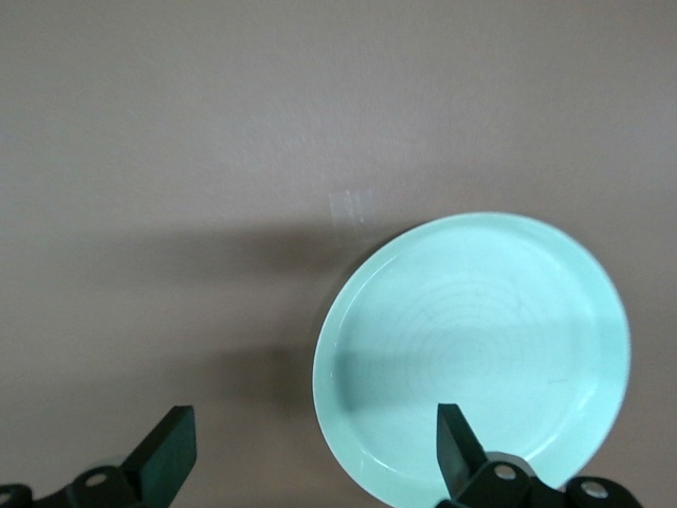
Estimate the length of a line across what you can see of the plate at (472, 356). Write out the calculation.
Physical span ≈ 19.3 cm
Edge pixels: (312, 381), (629, 332)
Span in pixels = sqrt((629 - 312)^2 + (381 - 332)^2) = 321 px
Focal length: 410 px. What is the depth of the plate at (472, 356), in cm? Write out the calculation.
Distance from the camera = focal length * physical span / span in pixels = 410 * 19.3 / 321 = 24.7 cm
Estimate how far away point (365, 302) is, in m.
0.238
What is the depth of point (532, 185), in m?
0.238
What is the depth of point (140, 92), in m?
0.211
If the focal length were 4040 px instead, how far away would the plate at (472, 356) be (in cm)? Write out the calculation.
Distance from the camera = focal length * physical span / span in pixels = 4040 * 19.3 / 321 = 242.9 cm
